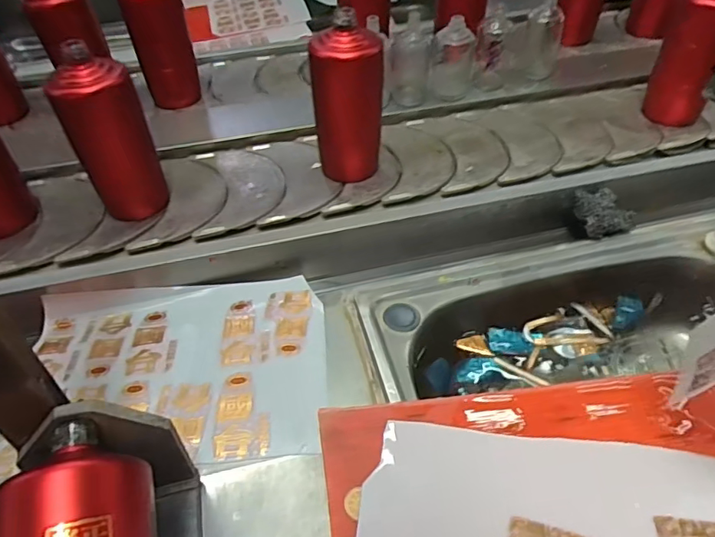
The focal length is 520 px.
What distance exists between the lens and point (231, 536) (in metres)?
0.391

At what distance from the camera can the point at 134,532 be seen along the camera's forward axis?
0.969ft

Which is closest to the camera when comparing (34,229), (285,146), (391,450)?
(391,450)

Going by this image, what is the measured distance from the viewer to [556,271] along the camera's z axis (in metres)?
0.576

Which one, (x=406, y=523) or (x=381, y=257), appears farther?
(x=381, y=257)

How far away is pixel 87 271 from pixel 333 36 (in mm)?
376

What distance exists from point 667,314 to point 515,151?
27.5cm

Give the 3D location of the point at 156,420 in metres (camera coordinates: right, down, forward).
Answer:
(-0.137, 0.104, 0.354)

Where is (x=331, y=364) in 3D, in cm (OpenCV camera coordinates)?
(-2.5, 9.3, 50.7)

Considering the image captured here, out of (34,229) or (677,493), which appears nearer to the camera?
(677,493)

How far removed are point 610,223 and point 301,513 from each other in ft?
1.501

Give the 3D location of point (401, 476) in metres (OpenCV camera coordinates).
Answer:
(0.035, 0.163, 0.409)

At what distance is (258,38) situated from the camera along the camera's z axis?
100.4 cm

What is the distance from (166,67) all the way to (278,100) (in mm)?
168

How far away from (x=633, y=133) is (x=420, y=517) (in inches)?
23.69

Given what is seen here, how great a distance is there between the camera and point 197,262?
57.4cm

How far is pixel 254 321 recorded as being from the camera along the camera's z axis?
0.546 meters

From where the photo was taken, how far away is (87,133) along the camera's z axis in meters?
0.546

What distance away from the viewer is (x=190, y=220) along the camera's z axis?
0.622 metres

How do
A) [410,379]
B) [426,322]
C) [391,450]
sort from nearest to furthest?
[391,450] < [410,379] < [426,322]

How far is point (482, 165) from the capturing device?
0.679 m

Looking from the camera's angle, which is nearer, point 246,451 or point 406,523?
point 406,523

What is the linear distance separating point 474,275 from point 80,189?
1.677 feet
